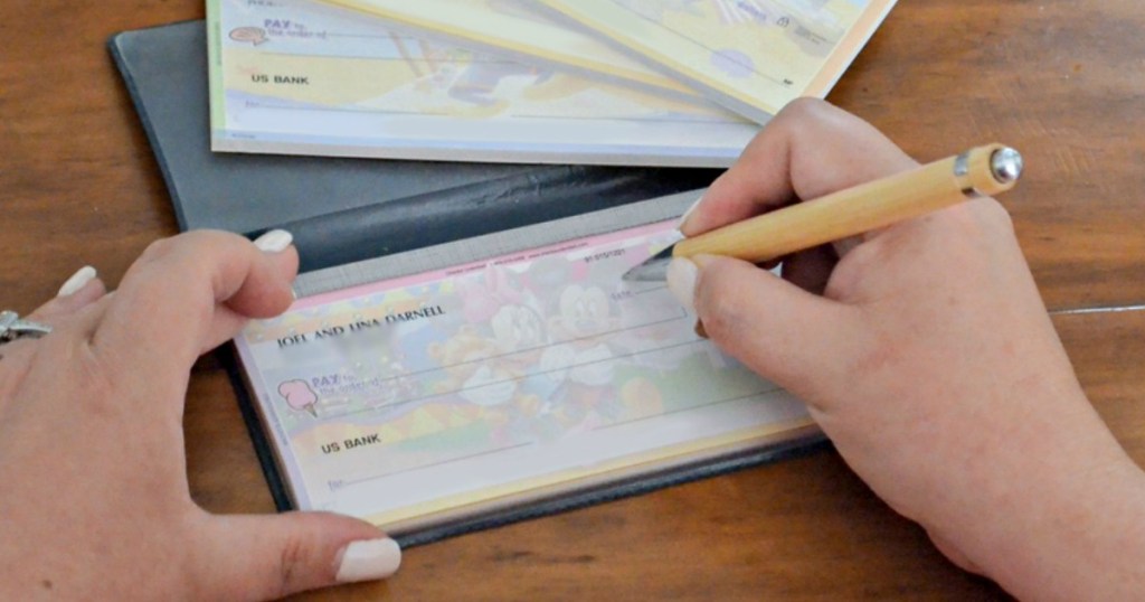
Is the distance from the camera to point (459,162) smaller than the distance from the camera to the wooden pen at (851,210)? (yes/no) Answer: No
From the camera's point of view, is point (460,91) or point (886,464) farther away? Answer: Point (460,91)
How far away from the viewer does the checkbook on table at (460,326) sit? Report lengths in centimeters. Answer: ~48.0 centimetres
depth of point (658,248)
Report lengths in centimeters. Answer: ~49.6 centimetres
